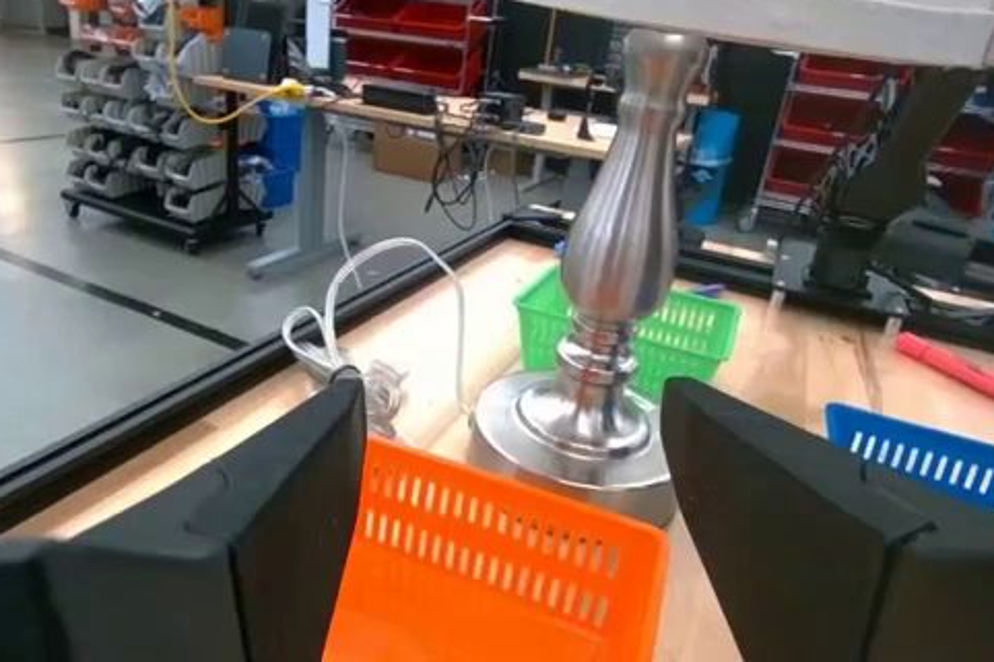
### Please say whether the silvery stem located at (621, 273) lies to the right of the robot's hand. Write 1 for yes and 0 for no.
1

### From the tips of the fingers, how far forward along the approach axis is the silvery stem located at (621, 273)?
roughly 21.9 cm

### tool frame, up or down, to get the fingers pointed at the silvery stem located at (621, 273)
down

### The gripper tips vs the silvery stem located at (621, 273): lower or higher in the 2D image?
lower

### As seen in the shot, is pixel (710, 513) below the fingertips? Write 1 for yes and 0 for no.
1

